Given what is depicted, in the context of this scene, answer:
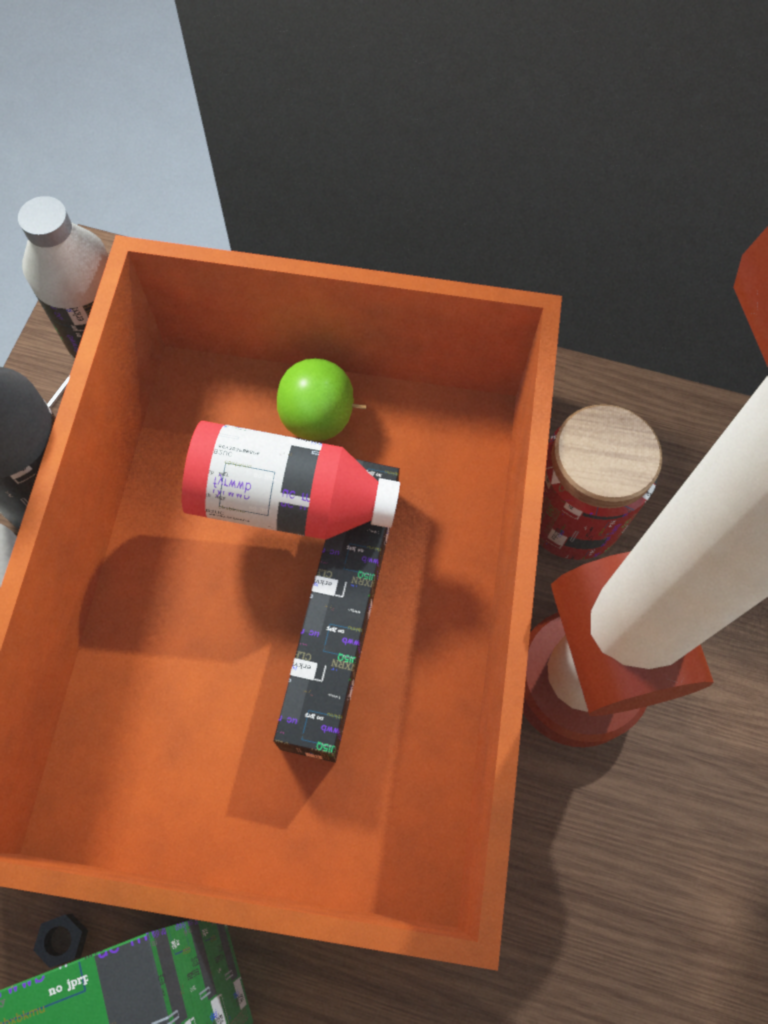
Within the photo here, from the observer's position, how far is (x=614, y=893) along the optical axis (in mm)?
562

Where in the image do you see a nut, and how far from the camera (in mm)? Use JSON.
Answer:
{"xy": [46, 937], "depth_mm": 538}

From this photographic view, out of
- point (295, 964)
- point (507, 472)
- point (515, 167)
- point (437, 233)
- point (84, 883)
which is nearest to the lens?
point (84, 883)

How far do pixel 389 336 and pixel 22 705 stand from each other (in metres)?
0.34

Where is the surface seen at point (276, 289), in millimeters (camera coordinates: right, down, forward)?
(-73, -152, 608)

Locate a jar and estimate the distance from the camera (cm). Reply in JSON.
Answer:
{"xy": [596, 480], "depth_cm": 54.7}

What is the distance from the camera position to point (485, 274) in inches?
41.83

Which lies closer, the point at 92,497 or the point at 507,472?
the point at 92,497

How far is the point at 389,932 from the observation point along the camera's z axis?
44.3cm

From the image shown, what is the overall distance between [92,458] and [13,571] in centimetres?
10.5

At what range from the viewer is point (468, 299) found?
0.58m

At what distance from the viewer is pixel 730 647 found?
0.62 m

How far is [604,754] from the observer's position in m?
0.59

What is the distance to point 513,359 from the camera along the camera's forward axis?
0.64 meters

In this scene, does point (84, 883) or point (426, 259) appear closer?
point (84, 883)

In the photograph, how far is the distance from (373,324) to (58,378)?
0.26 metres

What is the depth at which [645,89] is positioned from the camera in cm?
77.3

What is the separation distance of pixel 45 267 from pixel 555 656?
41.5 centimetres

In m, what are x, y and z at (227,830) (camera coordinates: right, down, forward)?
(-0.100, 0.204, 0.570)
